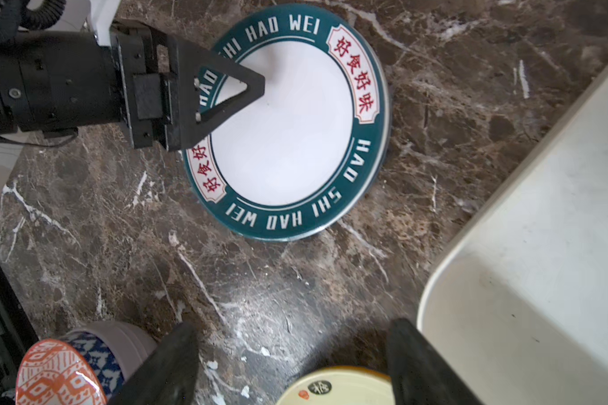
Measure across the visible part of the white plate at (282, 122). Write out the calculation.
Actual size ~ 18.0 cm
Opposite edges: (257, 239), (326, 10)
Size in the image = sqrt((326 - 257)**2 + (239 - 10)**2) = 239 px
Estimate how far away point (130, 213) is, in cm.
34.0
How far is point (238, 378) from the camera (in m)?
0.27
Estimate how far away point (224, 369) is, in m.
0.28
